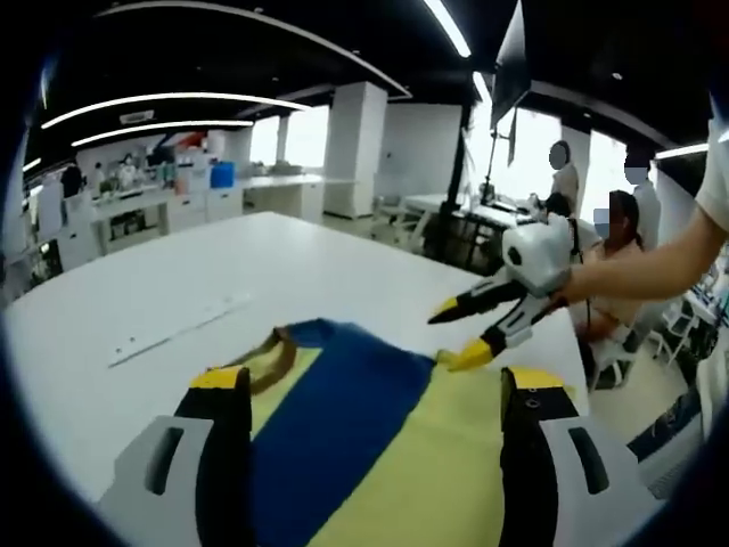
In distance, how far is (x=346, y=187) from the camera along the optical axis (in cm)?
385.4

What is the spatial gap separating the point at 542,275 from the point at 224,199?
242.9 cm

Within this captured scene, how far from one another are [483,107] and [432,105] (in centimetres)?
102.4

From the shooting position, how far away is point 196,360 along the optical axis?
235mm

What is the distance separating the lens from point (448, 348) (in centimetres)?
33.2

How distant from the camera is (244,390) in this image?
86 millimetres

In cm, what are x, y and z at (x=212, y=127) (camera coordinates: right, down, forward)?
(-429.3, -373.9, 449.1)

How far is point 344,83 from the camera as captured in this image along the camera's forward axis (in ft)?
11.756

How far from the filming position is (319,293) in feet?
1.441

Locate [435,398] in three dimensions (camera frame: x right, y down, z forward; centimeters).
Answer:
(7.1, 15.1, 24.7)

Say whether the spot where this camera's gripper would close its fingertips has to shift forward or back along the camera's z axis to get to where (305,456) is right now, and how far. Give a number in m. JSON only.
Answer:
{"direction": "forward", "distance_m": 0.037}

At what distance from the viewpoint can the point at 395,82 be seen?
341.8cm

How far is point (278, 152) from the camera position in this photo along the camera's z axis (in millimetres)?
5237

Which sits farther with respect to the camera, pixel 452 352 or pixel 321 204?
pixel 321 204

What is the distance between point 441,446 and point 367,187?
4354mm

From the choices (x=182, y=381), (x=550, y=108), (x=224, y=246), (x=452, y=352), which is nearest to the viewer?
(x=182, y=381)

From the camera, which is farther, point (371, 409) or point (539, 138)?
point (539, 138)

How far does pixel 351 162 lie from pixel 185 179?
2881mm

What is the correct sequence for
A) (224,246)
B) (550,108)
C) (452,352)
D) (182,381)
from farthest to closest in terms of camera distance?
(550,108) → (224,246) → (452,352) → (182,381)

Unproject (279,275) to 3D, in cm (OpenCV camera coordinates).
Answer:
(-20.1, 1.4, 48.5)

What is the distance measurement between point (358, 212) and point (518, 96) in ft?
12.435

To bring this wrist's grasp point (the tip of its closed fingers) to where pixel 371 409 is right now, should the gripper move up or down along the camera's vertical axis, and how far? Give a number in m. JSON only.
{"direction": "down", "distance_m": 0.097}

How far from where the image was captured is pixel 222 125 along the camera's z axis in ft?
15.394

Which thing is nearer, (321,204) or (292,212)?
(292,212)

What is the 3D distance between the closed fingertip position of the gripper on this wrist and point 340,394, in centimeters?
14.6

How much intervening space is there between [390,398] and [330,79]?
495.8cm

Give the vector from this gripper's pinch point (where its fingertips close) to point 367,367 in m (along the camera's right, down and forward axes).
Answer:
(-0.006, 0.070, 0.153)
